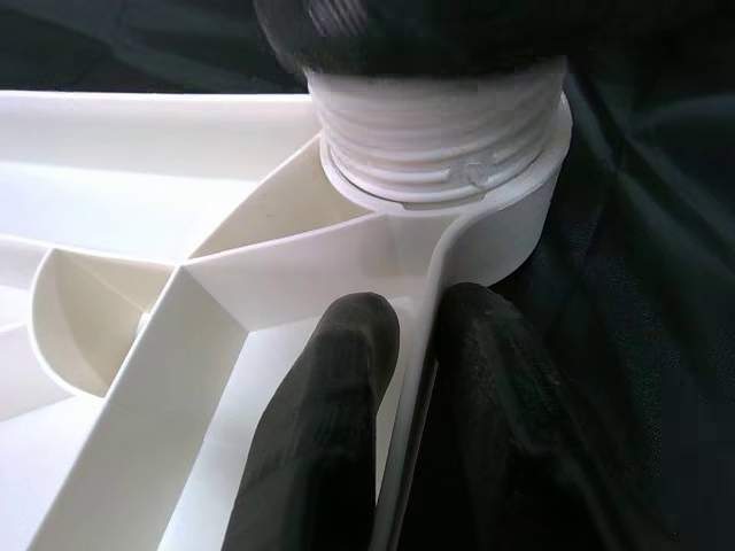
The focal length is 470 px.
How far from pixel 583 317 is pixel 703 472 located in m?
0.04

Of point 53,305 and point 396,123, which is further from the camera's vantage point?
point 53,305

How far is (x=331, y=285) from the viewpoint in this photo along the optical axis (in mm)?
121

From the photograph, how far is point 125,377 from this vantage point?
0.10 metres

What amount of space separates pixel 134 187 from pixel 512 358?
0.599 ft

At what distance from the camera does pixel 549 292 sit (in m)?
0.12

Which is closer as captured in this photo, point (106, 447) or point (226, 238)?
point (106, 447)

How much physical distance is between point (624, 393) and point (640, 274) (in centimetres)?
3.2

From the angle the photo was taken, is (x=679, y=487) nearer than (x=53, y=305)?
Yes

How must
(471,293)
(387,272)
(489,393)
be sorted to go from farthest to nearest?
(387,272) → (471,293) → (489,393)

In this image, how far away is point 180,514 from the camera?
118 millimetres

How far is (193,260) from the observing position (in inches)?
4.66

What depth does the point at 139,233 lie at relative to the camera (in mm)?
181

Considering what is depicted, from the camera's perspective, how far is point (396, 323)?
0.10m

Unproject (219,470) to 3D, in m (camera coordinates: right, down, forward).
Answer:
(-0.040, 0.052, 0.123)

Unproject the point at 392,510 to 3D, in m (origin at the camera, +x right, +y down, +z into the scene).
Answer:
(0.003, 0.036, 0.070)

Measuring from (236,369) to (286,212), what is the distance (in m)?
0.05

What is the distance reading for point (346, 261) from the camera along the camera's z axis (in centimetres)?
11.3

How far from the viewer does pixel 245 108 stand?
14.4cm

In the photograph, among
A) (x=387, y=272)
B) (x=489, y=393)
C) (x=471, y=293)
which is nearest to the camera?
(x=489, y=393)

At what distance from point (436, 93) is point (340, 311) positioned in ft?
0.14

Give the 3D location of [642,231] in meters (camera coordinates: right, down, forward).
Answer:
(0.072, -0.011, 0.124)

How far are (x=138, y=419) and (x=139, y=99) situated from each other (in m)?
0.11
